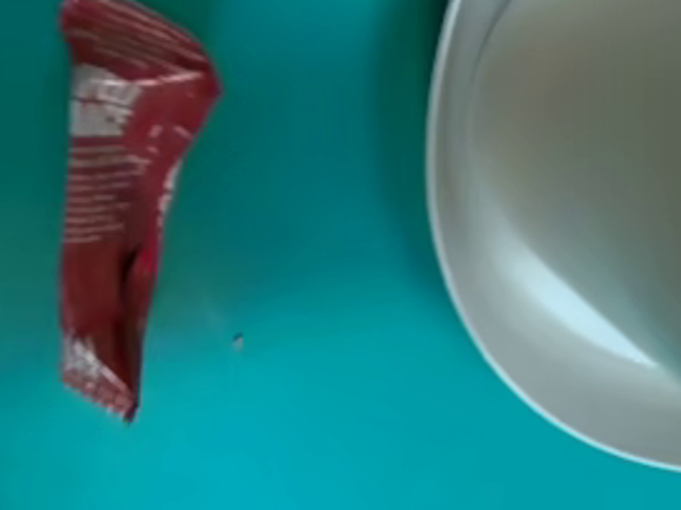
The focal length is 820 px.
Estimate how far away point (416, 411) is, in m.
0.209
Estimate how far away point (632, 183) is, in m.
0.111
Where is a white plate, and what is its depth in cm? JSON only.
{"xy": [584, 378], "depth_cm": 19.3}
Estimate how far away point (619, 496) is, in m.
0.228
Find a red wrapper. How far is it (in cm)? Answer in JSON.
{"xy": [146, 86], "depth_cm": 14.2}
